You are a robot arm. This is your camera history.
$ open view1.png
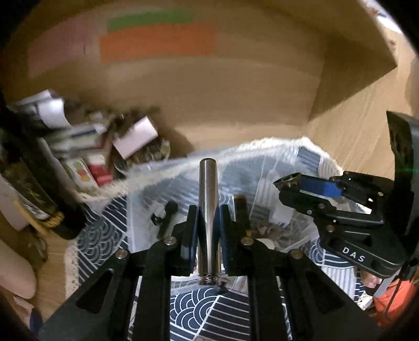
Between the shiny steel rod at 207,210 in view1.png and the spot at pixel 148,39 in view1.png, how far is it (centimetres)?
27.4

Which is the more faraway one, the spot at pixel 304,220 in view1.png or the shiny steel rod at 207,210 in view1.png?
spot at pixel 304,220 in view1.png

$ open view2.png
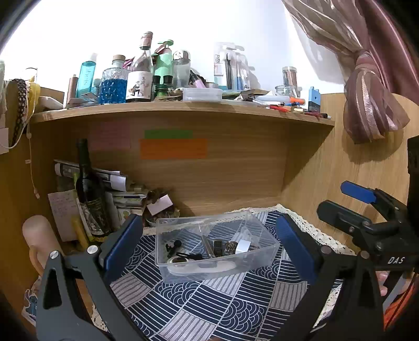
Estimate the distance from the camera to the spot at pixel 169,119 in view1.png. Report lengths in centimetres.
30.5

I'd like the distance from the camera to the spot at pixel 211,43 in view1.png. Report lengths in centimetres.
22.2

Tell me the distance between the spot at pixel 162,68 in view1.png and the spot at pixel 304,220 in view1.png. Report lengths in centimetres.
36.4

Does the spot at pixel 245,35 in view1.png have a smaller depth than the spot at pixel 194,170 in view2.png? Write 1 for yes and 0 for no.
1

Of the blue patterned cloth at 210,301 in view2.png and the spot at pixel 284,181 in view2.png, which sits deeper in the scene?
spot at pixel 284,181 in view2.png

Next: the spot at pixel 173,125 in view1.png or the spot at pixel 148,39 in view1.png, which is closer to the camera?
spot at pixel 148,39 in view1.png

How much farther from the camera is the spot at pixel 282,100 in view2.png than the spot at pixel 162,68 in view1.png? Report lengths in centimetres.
8.7

